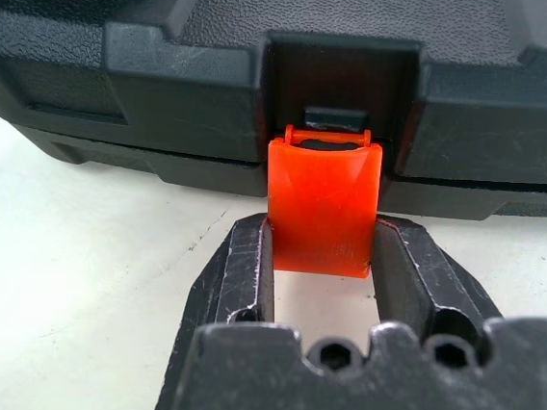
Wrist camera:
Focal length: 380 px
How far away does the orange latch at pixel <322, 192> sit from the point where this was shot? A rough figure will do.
9 cm.
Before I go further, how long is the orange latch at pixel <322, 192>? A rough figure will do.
4 cm.
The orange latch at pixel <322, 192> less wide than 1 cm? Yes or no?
No.
